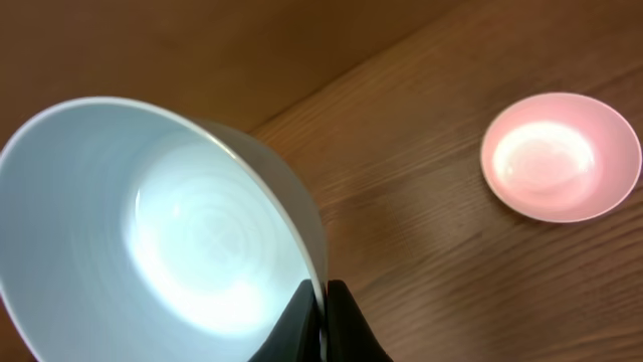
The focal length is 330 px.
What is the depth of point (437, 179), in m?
0.37
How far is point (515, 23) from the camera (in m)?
0.37
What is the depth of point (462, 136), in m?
0.37
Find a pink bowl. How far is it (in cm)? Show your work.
Pixel: (561, 156)
Opposite edges: (561, 93), (561, 221)
Size in pixels = 221 - 93 = 128 px
True size ~ 12.3 cm
Distance = focal length * true size / size in pixels = 330 * 12.3 / 128 = 31.7 cm
